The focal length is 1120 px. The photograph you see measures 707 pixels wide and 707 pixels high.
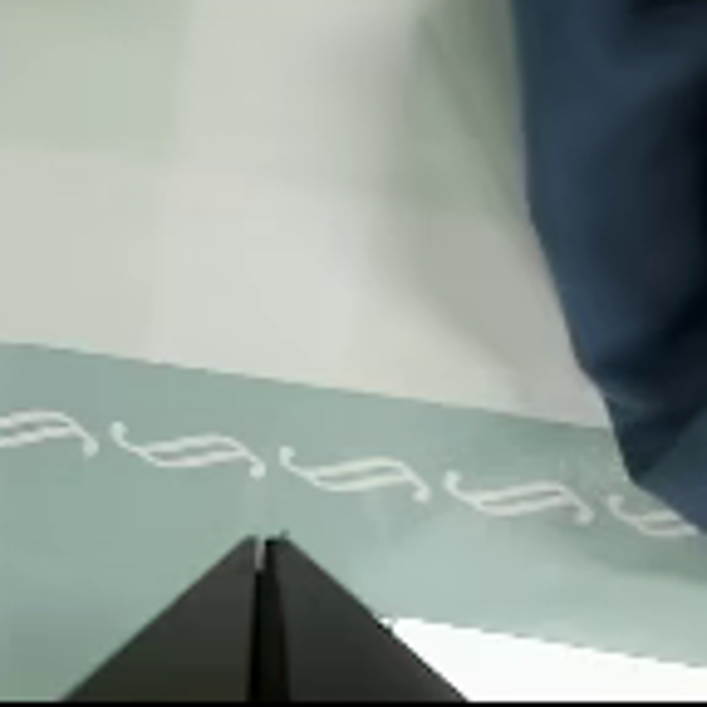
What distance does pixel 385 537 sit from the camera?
0.878 feet

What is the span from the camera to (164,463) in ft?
0.84

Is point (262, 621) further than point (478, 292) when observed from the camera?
No

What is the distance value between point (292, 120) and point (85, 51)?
4.3cm

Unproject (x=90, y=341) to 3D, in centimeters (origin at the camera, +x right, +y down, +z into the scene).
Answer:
(-5.8, -0.3, 24.3)

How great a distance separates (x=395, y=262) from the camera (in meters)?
0.24

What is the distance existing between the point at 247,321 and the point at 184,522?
0.05m

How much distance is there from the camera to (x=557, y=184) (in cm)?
22.3

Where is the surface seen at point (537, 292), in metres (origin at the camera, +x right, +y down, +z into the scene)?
(0.039, -0.013, 0.247)

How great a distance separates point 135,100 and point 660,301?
0.372 ft

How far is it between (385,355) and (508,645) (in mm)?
85

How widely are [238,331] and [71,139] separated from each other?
0.05 metres

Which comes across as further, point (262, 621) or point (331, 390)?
point (331, 390)

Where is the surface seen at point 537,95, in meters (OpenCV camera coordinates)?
(0.034, -0.049, 0.216)

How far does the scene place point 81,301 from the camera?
0.785 ft

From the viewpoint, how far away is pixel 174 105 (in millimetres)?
224

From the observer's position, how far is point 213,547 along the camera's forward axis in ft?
0.87

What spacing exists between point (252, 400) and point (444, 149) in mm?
69

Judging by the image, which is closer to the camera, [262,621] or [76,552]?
[262,621]

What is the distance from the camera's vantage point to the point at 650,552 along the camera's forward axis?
10.79 inches

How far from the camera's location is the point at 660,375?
0.795 feet
